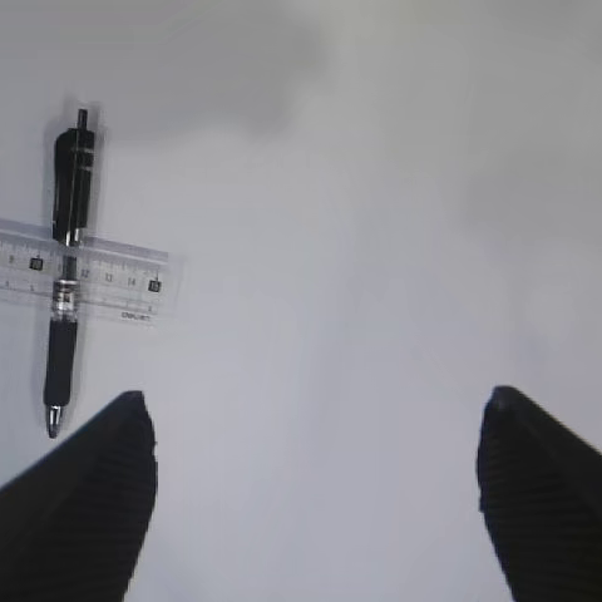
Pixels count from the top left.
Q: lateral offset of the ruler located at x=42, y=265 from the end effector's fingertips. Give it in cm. left: 11.7
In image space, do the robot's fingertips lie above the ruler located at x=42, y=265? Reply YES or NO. NO
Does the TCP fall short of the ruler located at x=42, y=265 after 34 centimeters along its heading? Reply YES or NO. NO
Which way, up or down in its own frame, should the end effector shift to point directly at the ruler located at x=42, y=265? down
